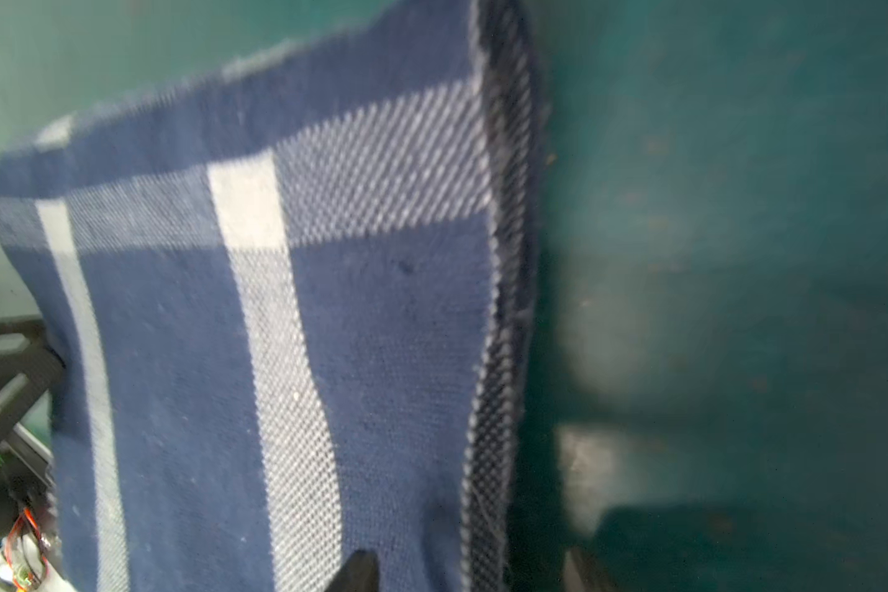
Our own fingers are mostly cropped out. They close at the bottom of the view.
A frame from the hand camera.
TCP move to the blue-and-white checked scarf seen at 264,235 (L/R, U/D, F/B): Left 5.7 cm; up 6.1 cm; forward 5.4 cm.
